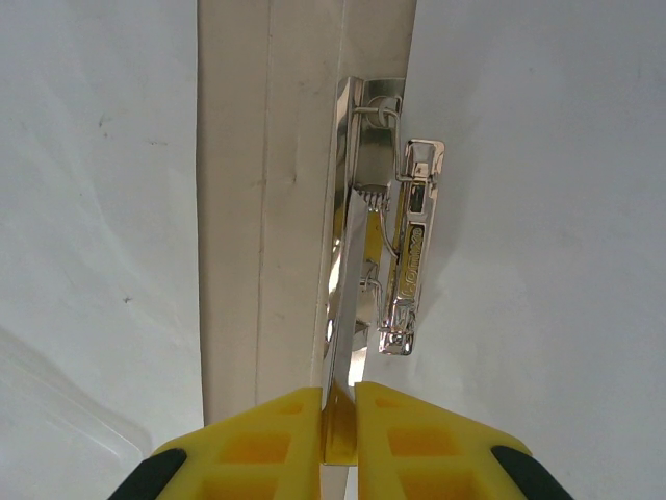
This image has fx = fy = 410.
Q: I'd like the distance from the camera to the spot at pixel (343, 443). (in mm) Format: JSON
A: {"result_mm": 87}
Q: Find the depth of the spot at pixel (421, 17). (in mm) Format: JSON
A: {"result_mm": 105}
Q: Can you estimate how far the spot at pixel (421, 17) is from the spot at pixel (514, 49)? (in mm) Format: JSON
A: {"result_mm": 26}
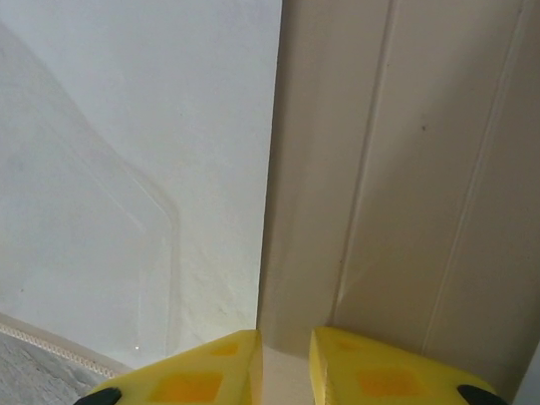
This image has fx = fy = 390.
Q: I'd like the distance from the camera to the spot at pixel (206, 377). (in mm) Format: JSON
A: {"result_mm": 72}
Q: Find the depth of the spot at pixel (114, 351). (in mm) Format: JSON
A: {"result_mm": 127}
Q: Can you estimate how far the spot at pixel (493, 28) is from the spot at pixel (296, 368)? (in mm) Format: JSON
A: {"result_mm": 83}
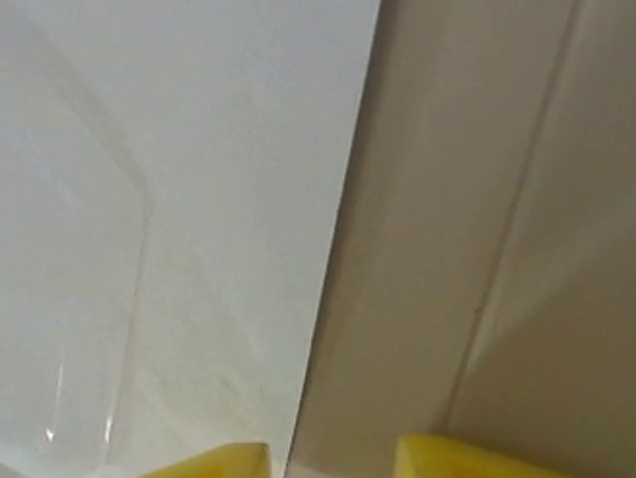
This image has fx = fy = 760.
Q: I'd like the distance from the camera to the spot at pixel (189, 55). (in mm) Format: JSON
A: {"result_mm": 88}
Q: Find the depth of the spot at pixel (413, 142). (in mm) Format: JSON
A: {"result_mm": 80}
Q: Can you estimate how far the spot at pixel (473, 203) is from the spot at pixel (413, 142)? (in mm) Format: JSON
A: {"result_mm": 9}
